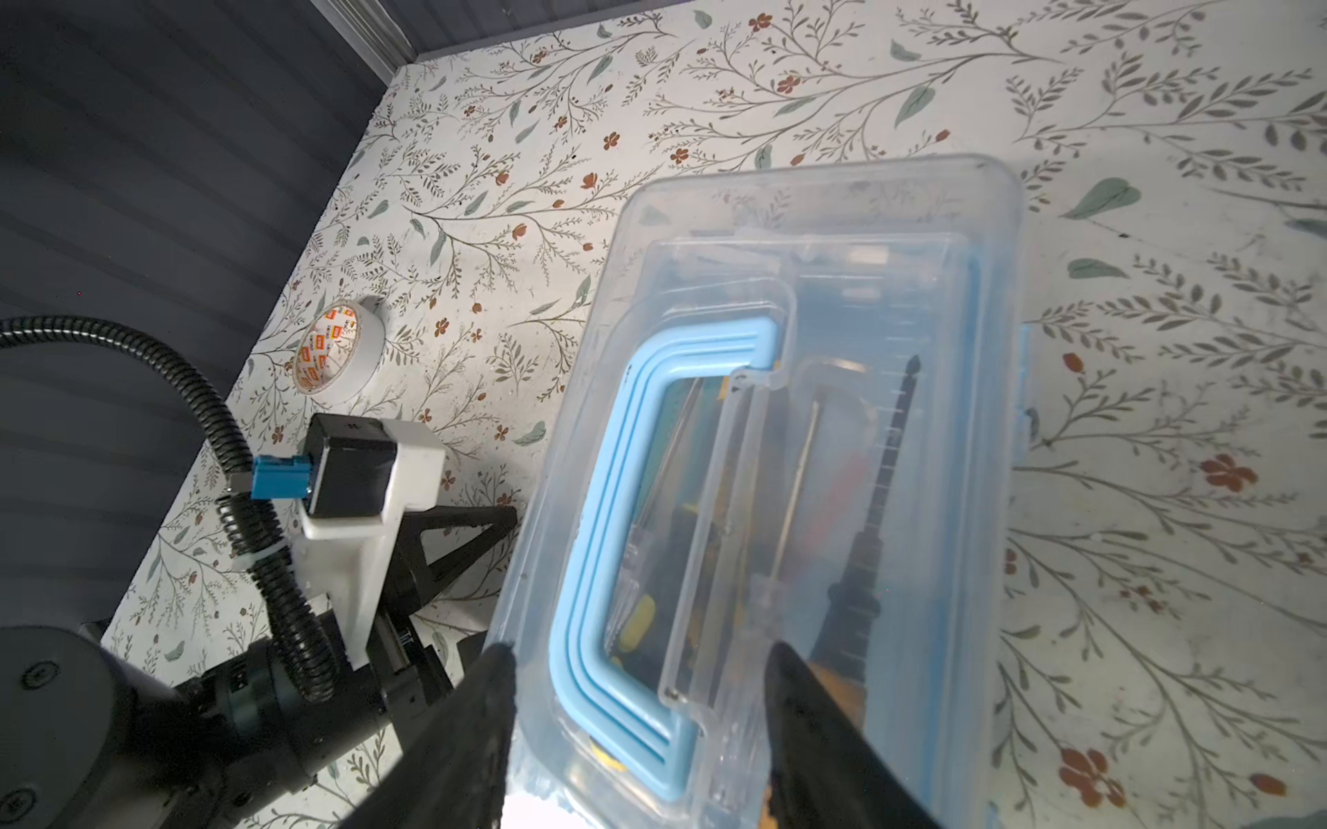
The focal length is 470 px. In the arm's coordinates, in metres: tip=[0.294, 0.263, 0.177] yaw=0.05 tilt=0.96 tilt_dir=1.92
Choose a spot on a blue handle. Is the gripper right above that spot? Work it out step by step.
Blue handle: at (643, 732)
Where the gripper would land: (765, 645)
Offset right in the picture ≈ -0.016 m
Offset up in the picture ≈ -0.017 m
Picture right, in the arm's axes = (cos(yaw), sin(yaw)) = (cos(0.05), sin(0.05)) = (0.999, 0.050)
Picture up, in the arm's axes = (-sin(yaw), cos(yaw)) = (-0.050, 0.999)
Move = offset right × picture right + offset up × picture up = -0.016 × (0.999, 0.050) + (-0.017) × (-0.050, 0.999) = (-0.015, -0.018) m
Goal = tip + move = (0.294, 0.263) + (-0.015, -0.018) = (0.279, 0.245) m
Length of the move = √((-0.015)² + (-0.018)²) = 0.023 m
Lined up (within 0.02 m)? 0.023 ≥ 0.02, so no
